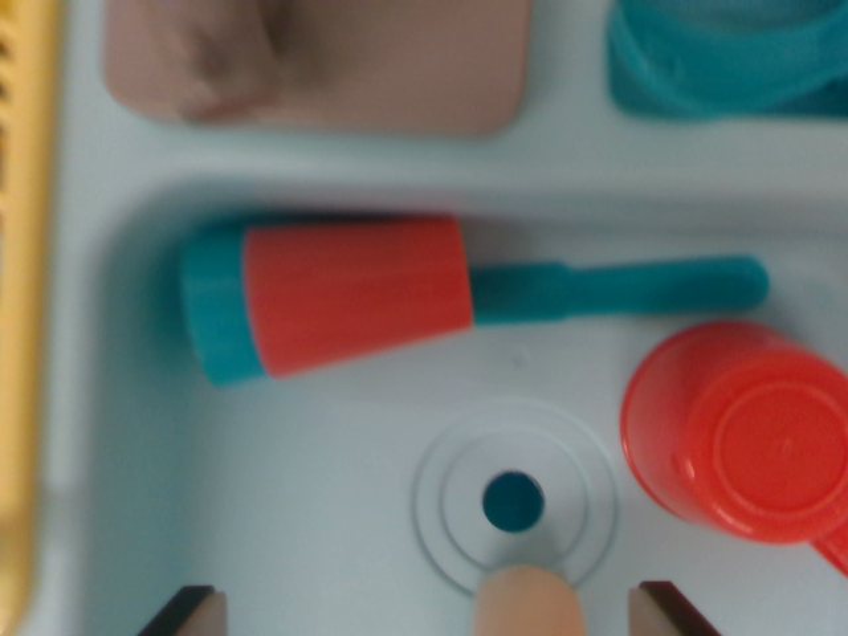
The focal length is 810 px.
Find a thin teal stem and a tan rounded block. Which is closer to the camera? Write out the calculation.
Thin teal stem: at (623, 290), depth: about 22.9 cm
Tan rounded block: at (318, 60), depth: about 15.4 cm
Depths: 15.4 < 22.9
Closer to the camera: tan rounded block
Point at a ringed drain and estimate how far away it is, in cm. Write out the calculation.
Location: (513, 501)
Edges: (413, 501), (615, 491)
Size in the image = sqrt((615 - 413)^2 + (501 - 491)^2) = 202 px
Actual size: about 5.9 cm
Depth = focal length * actual size / size in the image = 810 * 5.9 / 202 = 23.7 cm
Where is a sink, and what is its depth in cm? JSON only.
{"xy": [265, 517], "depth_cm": 23.7}
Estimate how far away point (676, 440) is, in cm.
19.6
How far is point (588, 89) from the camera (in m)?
0.168
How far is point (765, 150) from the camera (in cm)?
16.9
